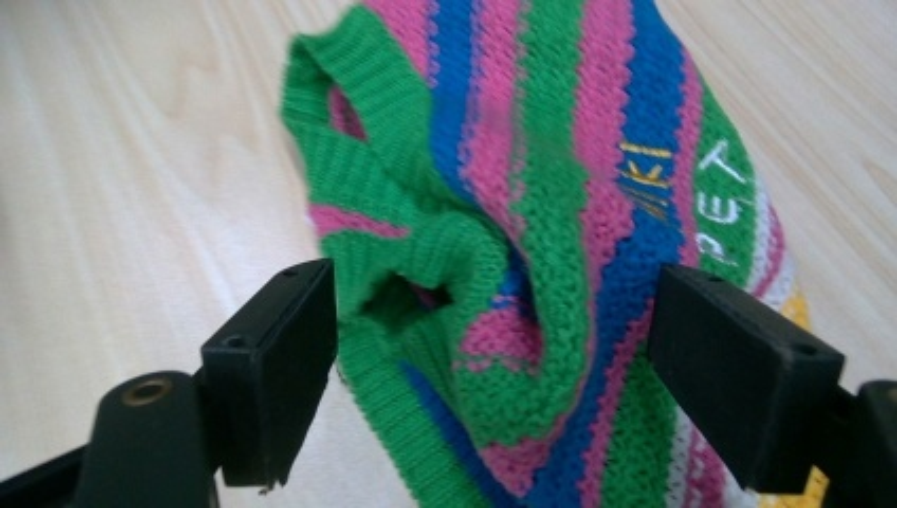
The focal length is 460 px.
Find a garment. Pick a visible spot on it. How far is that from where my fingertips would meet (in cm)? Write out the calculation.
Where the fingertips would meet: at (484, 280), depth ~ 11.2 cm
Garment: at (527, 164), depth ~ 10.1 cm
Forward = object depth - fingertip depth = 10.1 - 11.2 = -1.1 cm
Right of the fingertips ~ 0.9 cm
Down from the fingertips ~ -2.6 cm
Straight-line distance = sqrt(forward**2 + right**2 + down**2) = sqrt((-1.1)**2 + 0.9**2 + (-2.6)**2) = 3.0 cm
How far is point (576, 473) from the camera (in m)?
0.10
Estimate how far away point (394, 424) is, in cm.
13.5
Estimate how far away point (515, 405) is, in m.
0.08
